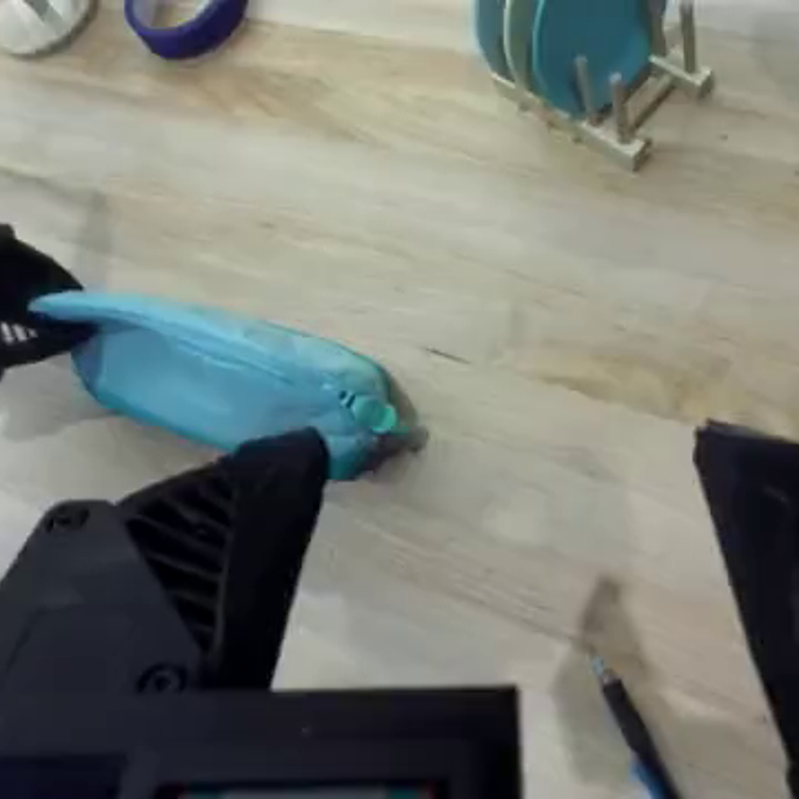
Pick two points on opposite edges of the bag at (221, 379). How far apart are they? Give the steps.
Actual span: about 21.8 cm
Edges: (86, 343), (422, 433)
Span in the image = sqrt((422 - 86)^2 + (433 - 343)^2) = 348 px
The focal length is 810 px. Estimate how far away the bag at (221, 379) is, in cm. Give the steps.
Depth = focal length * actual span / span in the image = 810 * 21.8 / 348 = 50.7 cm
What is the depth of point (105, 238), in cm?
61.1
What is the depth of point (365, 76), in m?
0.610
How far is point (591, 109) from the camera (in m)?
0.516
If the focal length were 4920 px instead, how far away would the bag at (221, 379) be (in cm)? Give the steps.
Depth = focal length * actual span / span in the image = 4920 * 21.8 / 348 = 308.2 cm
